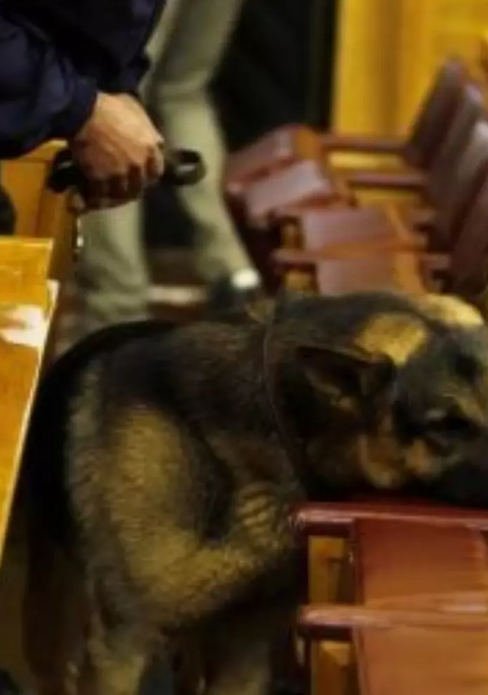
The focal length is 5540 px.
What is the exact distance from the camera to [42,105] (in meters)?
6.67

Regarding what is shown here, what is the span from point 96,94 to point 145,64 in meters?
0.61

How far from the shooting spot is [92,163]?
6.97 m

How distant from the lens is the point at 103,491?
6465mm

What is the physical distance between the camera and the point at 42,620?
284 inches

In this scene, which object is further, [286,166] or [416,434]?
[286,166]

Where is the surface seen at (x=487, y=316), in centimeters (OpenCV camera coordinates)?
(30, -4, 676)

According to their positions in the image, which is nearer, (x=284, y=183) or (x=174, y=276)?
(x=284, y=183)

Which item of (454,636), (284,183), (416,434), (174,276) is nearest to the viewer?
(454,636)

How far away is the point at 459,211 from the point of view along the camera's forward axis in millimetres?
9374

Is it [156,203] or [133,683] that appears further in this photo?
[156,203]

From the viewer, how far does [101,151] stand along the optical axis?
693 centimetres

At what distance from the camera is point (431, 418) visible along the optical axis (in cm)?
626

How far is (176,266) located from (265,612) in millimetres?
8153

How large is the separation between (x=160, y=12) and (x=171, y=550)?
3.24ft

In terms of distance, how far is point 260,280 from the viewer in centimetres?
1135

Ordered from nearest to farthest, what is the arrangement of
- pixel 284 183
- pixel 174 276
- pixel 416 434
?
1. pixel 416 434
2. pixel 284 183
3. pixel 174 276

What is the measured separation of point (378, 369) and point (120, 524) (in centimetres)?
41

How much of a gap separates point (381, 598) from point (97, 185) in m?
1.85

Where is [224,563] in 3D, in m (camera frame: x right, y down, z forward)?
(-0.02, 0.25, 6.39)

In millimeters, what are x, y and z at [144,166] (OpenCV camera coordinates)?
(-125, -229, 7020)

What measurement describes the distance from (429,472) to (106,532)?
0.44 meters

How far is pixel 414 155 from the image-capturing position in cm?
1102
